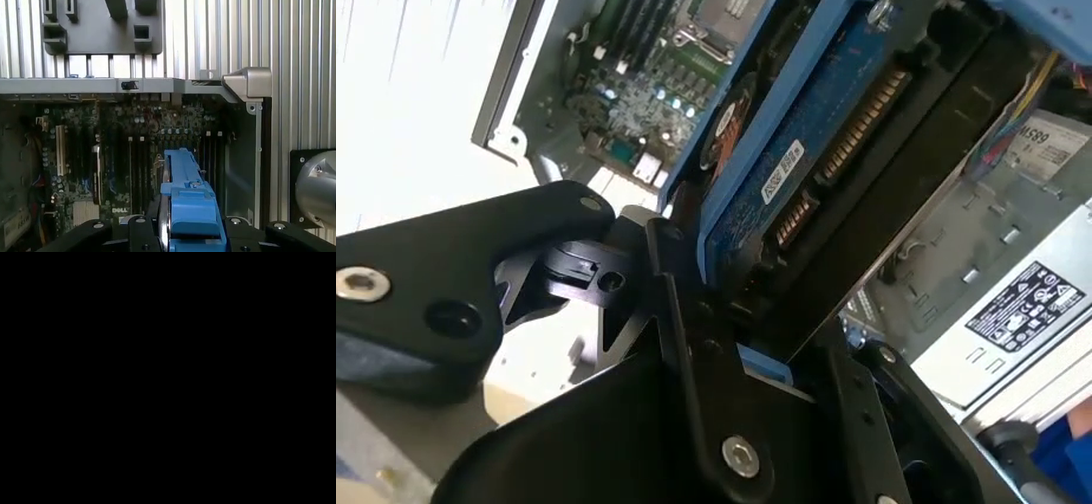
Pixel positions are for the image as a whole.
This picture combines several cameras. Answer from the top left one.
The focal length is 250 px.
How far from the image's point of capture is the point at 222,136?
1.470 ft

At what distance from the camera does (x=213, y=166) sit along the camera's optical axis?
0.455 m

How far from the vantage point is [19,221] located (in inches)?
14.39

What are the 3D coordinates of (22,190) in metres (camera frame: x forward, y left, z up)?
(0.369, 0.223, -0.099)

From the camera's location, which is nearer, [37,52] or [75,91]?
[75,91]

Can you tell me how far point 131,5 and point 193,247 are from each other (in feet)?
1.429

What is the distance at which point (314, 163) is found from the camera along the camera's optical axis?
18.78 inches

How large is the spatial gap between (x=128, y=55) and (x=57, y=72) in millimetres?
130

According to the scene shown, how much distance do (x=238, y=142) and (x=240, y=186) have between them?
0.069 m

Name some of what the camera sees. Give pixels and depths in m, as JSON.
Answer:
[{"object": "motherboard", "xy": [123, 157], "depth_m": 0.439}, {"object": "blue carrier", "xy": [187, 203], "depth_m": 0.111}]

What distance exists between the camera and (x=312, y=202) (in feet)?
1.506

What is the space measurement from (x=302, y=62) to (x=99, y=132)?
40.1 cm

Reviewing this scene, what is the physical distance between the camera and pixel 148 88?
0.939 feet

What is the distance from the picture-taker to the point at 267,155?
309 millimetres

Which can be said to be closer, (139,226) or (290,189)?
(139,226)

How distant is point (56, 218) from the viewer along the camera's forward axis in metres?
0.436

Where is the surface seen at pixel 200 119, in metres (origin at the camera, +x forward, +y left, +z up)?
(0.449, -0.058, 0.012)

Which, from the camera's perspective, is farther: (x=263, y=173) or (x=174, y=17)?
(x=174, y=17)
